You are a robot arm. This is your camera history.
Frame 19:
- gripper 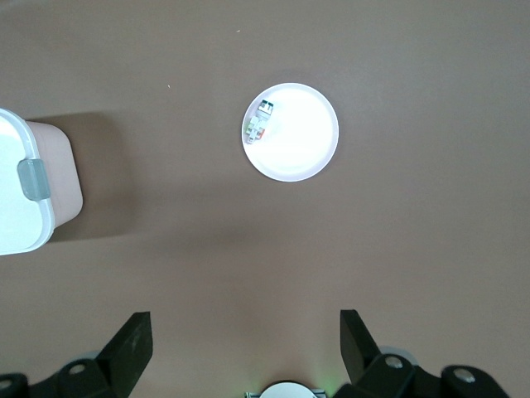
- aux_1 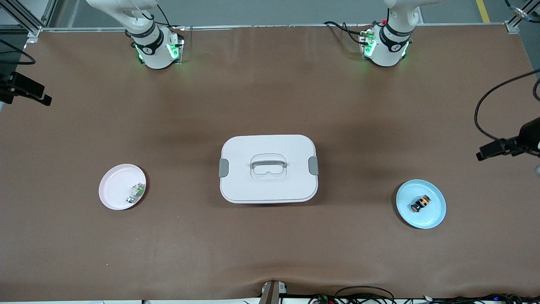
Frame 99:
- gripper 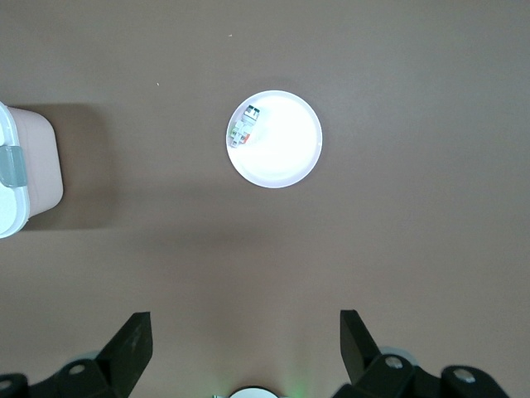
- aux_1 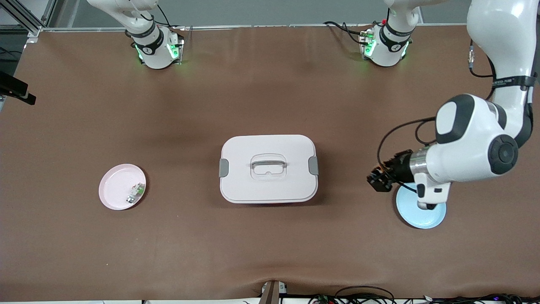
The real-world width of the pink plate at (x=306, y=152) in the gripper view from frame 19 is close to 18.4 cm.
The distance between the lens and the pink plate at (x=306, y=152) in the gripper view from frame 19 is 62.8 cm.
